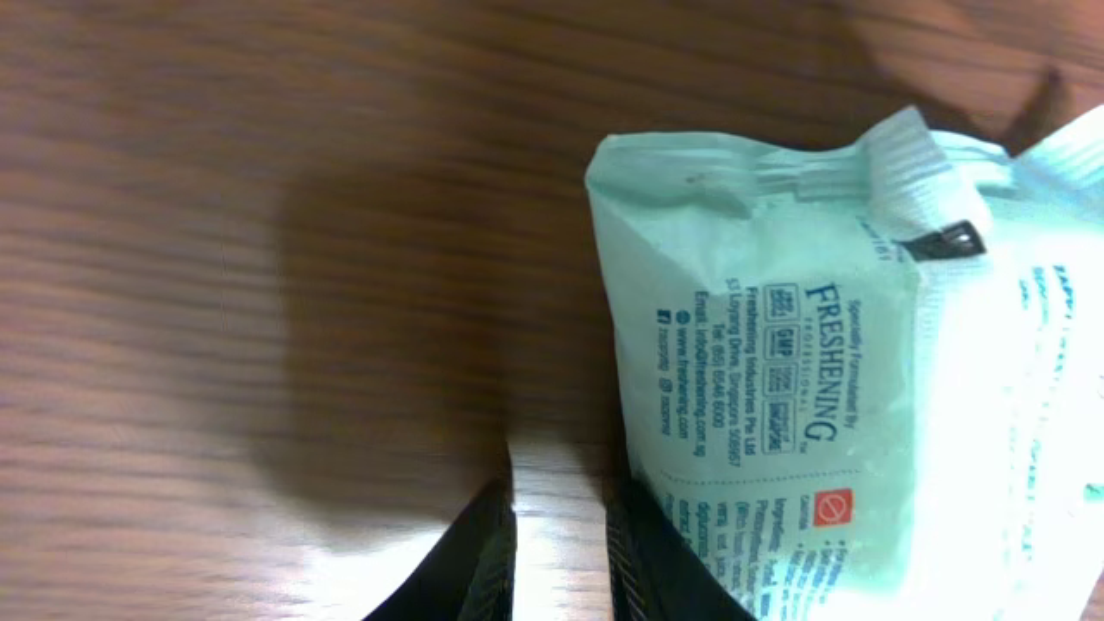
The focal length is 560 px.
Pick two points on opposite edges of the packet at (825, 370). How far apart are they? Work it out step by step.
Actual span ≈ 7.0 cm
Edge pixels: (622, 383), (1037, 358)
Span in pixels = sqrt((1037 - 622)^2 + (383 - 358)^2) = 416 px
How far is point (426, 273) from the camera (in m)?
0.08
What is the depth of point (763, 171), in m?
0.09
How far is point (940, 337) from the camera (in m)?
0.09
